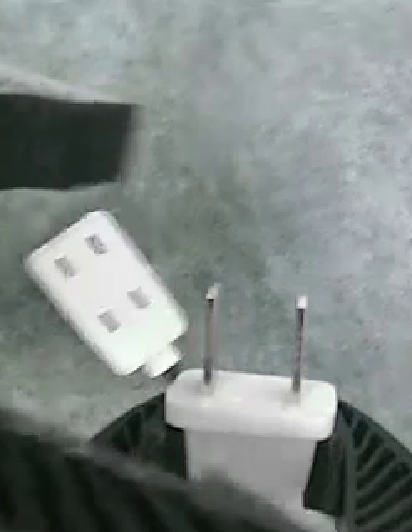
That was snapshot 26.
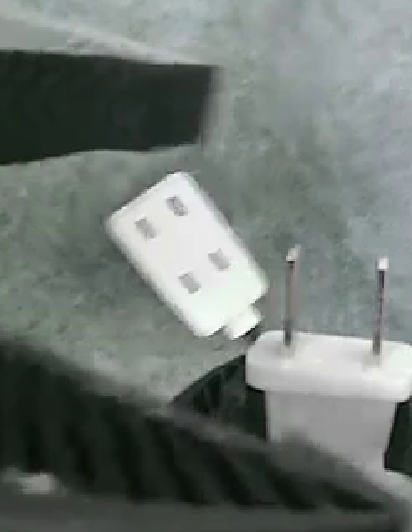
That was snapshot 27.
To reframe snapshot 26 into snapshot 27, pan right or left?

Left

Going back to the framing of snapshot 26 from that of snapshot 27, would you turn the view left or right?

Right

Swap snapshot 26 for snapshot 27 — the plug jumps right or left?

Right

